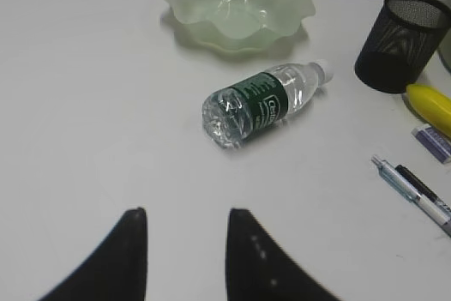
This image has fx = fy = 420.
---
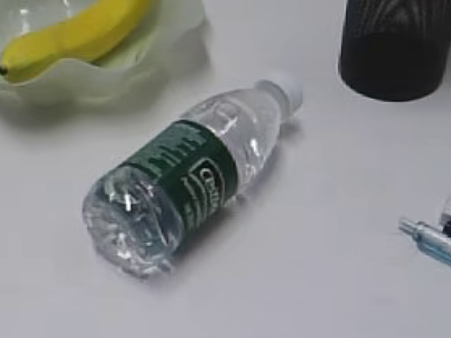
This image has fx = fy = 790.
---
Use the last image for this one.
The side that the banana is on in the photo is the left.
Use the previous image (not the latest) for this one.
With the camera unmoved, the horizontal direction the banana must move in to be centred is left.
